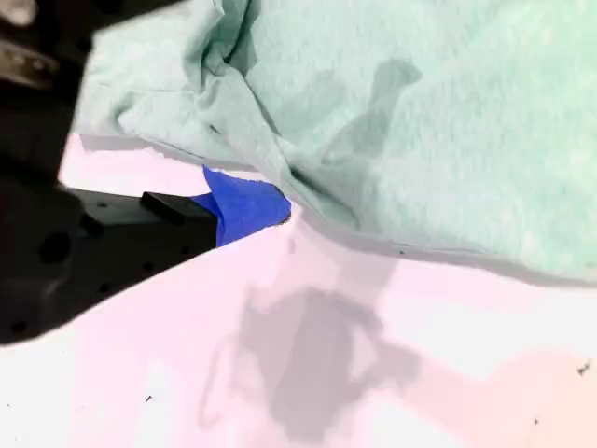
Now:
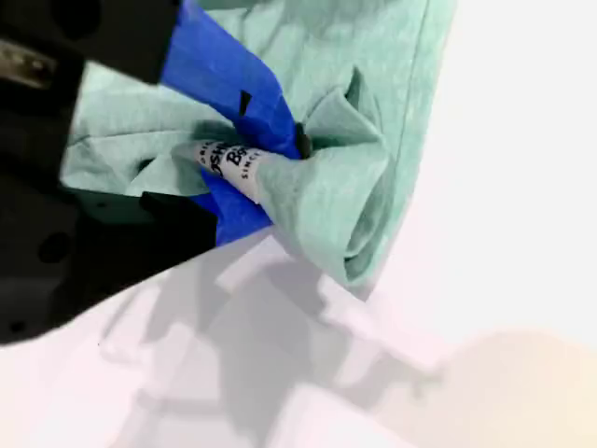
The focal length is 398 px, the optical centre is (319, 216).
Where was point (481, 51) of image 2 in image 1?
out of view
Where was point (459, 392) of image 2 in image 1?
out of view
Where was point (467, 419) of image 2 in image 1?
out of view
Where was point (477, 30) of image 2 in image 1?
out of view
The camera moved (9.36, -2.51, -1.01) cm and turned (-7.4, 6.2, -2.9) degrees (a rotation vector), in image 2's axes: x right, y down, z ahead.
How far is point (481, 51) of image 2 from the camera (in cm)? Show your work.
Match in image 1: out of view, so can't triangulate
Depth by eye ≈ 13.7 cm
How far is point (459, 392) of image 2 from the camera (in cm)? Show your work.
Match in image 1: out of view, so can't triangulate
Depth by eye ≈ 12.6 cm
